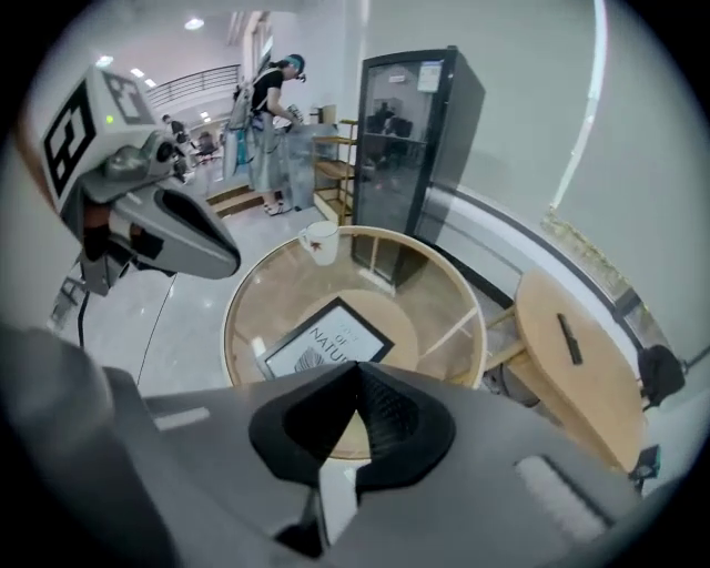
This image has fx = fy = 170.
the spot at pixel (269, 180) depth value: 127 cm
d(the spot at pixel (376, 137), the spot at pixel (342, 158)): 108 cm
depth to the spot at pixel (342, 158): 140 cm
